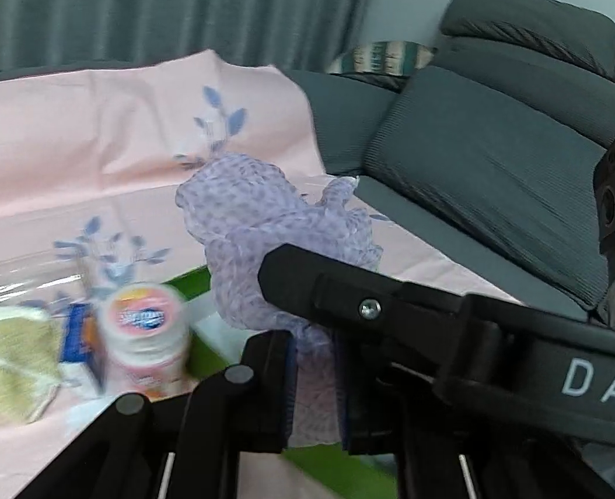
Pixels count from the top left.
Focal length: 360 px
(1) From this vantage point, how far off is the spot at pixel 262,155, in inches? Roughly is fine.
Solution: 28 in
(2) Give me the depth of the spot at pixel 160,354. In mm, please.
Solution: 213 mm
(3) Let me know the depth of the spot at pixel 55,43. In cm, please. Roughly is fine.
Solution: 67 cm
